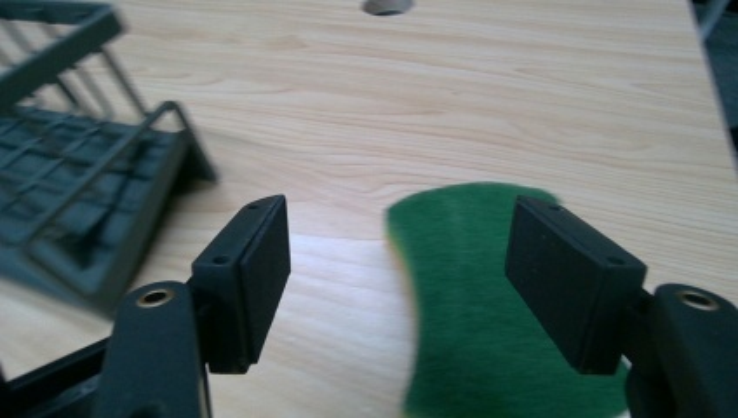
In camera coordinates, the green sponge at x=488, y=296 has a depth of 14 cm.
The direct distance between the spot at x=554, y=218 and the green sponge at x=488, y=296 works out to 7 cm.
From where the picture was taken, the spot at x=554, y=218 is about 9 cm away.
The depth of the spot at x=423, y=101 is 26 cm.
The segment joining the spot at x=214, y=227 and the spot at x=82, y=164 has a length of 7 cm.
